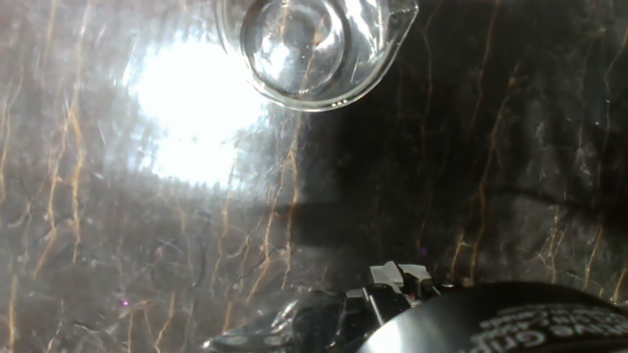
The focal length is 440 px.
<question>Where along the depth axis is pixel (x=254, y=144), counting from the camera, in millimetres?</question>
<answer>313 millimetres</answer>
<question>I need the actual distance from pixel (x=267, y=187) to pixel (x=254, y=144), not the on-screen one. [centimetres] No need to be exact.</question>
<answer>3 centimetres</answer>
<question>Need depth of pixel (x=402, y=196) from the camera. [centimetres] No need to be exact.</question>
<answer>33 centimetres</answer>
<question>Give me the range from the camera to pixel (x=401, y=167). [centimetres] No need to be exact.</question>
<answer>33 centimetres</answer>
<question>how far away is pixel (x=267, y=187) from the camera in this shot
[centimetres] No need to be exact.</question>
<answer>32 centimetres</answer>
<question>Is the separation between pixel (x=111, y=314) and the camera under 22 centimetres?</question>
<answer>Nope</answer>
